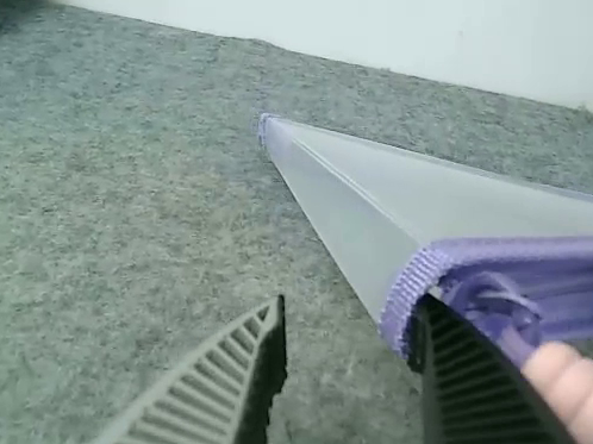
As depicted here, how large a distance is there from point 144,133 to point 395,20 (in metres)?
0.215

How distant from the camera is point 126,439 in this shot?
85 mm

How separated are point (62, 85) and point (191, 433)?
333mm

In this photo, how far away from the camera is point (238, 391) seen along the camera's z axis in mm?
98

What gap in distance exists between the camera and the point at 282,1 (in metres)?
0.423

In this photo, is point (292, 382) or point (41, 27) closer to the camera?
point (292, 382)

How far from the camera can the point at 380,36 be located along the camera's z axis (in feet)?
1.404

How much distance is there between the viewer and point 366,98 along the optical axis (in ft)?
1.333

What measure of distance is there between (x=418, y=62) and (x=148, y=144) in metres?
0.232

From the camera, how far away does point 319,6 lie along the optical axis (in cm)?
42.0

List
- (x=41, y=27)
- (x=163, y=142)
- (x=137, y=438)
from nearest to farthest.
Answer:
(x=137, y=438), (x=163, y=142), (x=41, y=27)

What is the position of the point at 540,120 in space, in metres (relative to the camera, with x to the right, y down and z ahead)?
(0.192, -0.080, 0.416)

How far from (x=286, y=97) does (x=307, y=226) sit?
0.135 metres

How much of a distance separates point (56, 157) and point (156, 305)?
12.2 cm

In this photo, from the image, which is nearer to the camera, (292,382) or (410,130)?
(292,382)

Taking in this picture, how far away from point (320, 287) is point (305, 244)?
3.0 centimetres

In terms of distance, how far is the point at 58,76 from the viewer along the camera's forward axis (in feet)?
1.219

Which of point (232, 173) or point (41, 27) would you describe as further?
point (41, 27)

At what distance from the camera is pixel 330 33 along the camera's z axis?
1.418ft

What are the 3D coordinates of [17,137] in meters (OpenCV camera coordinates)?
(-0.160, -0.048, 0.320)

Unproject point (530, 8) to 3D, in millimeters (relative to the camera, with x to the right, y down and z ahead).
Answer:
(176, -160, 398)

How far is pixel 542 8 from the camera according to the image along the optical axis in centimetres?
39.7

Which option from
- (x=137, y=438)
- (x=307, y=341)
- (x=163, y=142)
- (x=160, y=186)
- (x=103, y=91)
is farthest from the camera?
(x=103, y=91)
